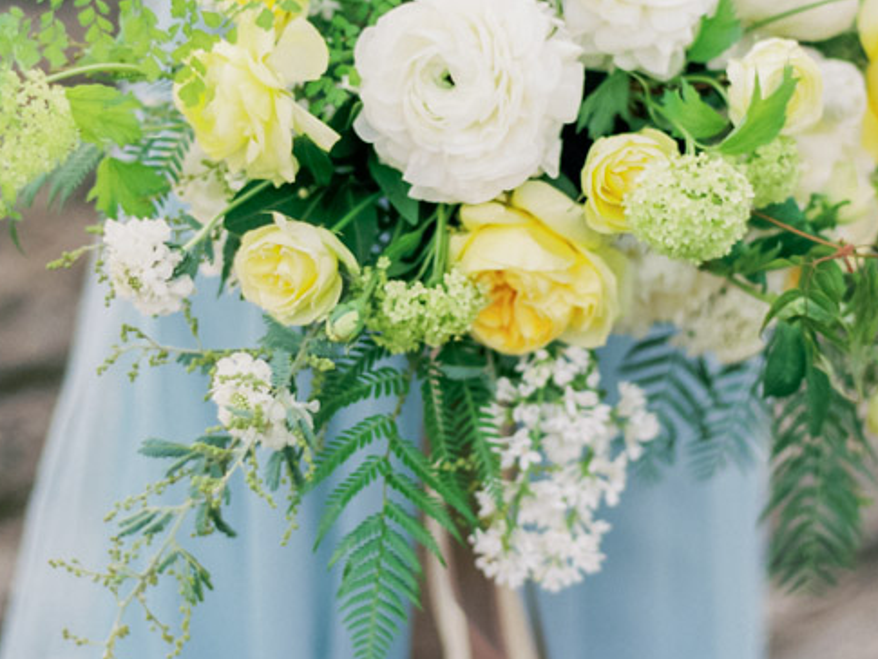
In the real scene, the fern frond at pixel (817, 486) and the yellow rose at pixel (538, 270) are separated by 212 millimeters, point to point.
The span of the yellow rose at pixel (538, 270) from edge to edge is 74 millimeters.
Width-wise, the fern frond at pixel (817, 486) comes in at 45 millimeters.
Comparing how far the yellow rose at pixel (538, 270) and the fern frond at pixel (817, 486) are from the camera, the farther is the fern frond.
